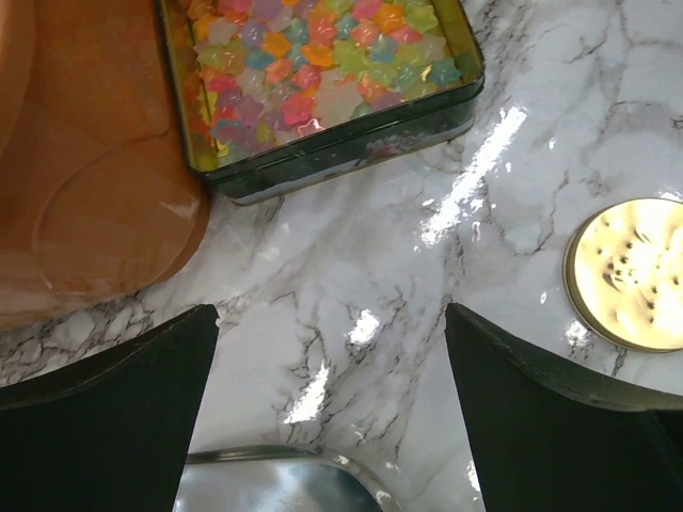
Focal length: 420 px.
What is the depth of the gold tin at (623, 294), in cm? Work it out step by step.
True size ≈ 7.8 cm
Opposite edges: (623, 203), (623, 346)
Size in pixels = 346 - 203 = 143 px
Distance from the camera = focal length × true size / size in pixels = 420 × 7.8 / 143 = 22.9 cm
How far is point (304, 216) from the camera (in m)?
0.272
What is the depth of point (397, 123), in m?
0.226
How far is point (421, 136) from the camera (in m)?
0.249
